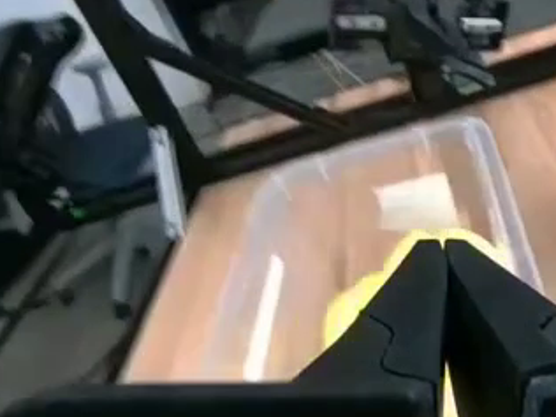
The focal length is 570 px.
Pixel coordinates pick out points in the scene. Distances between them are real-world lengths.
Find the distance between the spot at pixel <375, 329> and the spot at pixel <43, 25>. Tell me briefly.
~1.033 meters
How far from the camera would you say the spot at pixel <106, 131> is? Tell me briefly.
2.442 meters.
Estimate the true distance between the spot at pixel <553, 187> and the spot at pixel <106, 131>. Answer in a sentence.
The distance is about 2.140 meters.
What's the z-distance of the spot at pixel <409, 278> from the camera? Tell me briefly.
0.086 meters from the camera.
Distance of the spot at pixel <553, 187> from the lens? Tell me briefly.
Close to 0.543 meters.
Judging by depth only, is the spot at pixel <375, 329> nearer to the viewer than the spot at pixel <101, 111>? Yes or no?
Yes
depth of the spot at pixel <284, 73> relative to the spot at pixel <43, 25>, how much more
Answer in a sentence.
My estimate is 0.207 meters.
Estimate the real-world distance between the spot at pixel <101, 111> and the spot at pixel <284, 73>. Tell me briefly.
Roughly 1.629 meters.
